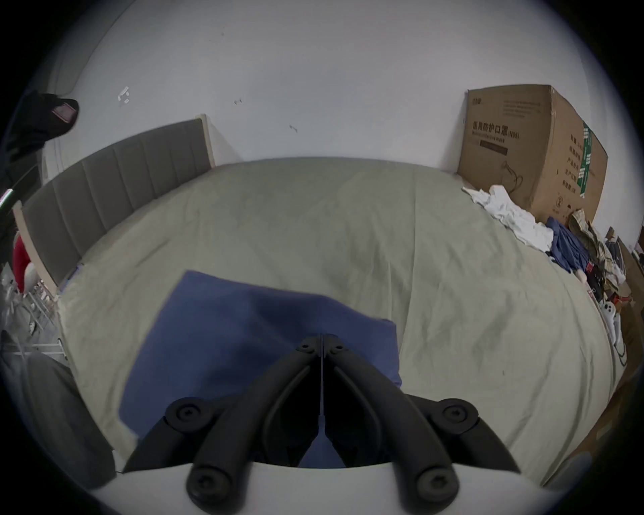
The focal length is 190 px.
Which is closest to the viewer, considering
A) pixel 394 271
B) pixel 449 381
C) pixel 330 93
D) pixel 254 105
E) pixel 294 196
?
pixel 449 381

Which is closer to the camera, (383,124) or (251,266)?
(251,266)

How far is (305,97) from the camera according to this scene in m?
0.766

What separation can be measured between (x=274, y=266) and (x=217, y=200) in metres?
0.378

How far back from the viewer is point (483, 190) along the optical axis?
0.593m

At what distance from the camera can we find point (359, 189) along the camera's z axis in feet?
1.631

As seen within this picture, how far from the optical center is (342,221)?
1.170ft

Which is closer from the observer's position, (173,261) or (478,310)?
(478,310)

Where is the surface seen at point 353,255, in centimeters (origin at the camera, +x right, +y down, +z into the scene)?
(4.6, -0.4, 27.7)

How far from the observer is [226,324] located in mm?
176

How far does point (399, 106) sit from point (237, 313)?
1.084 m

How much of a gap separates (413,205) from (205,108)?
134.6cm

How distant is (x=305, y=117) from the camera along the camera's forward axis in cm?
83.8

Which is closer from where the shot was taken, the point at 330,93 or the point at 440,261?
the point at 440,261

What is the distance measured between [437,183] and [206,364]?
795mm

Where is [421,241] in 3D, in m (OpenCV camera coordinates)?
(0.172, -0.029, 0.301)

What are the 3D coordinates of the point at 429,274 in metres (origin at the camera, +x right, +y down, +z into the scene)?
(0.151, 0.023, 0.240)

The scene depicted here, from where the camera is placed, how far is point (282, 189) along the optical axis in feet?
1.691

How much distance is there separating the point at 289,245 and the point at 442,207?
1.318 feet

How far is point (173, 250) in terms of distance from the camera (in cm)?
30.5

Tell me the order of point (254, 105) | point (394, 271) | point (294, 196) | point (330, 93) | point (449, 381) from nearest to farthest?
point (449, 381)
point (394, 271)
point (294, 196)
point (330, 93)
point (254, 105)

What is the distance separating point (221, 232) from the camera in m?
0.345

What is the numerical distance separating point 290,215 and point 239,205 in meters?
0.165
